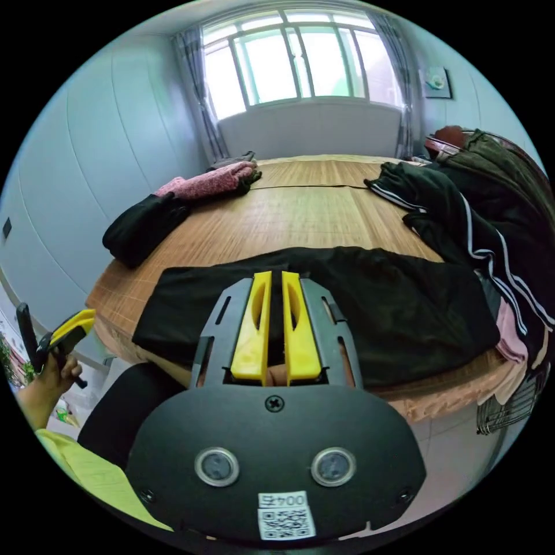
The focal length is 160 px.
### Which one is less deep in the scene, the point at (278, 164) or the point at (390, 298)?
I'd say the point at (390, 298).

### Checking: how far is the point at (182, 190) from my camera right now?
Somewhere near 0.659 m.

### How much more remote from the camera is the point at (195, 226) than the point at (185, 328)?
0.319 m more distance.

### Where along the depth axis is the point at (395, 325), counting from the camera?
The point at (395, 325) sits about 0.192 m away.

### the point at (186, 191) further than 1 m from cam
No.

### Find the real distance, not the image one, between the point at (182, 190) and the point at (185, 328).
It comes to 0.759 m.

